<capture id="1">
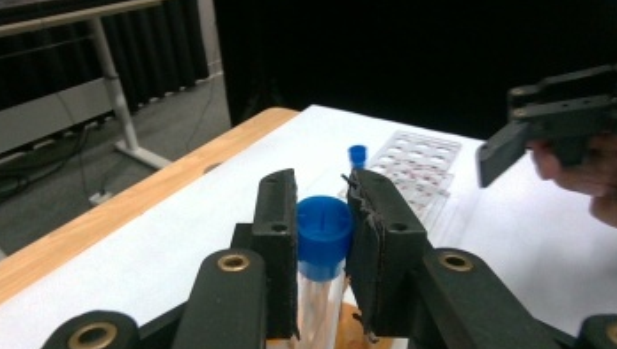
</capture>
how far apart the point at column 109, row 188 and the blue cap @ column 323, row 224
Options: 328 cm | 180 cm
180 cm

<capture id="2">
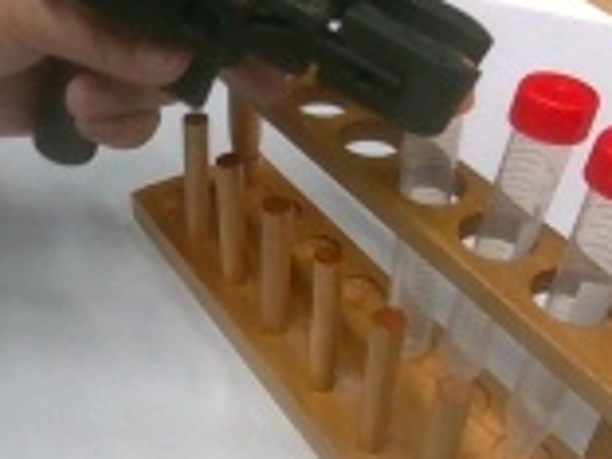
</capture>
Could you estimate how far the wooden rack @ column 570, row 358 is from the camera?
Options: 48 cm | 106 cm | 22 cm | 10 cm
22 cm

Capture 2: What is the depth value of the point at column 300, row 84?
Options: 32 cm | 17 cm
32 cm

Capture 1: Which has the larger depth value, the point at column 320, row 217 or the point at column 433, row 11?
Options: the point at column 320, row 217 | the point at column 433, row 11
the point at column 433, row 11

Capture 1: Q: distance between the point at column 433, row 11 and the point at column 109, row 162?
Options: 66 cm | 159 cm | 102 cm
159 cm

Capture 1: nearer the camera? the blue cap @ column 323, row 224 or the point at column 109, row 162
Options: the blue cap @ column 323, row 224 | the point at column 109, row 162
the blue cap @ column 323, row 224

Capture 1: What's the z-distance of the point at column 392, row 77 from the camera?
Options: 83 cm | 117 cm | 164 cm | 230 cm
117 cm

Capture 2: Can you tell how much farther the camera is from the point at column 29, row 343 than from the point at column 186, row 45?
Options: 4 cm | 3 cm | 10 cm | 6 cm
10 cm

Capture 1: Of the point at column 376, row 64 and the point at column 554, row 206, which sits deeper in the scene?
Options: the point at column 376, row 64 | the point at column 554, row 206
the point at column 376, row 64

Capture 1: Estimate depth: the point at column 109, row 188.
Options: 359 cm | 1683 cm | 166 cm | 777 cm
166 cm

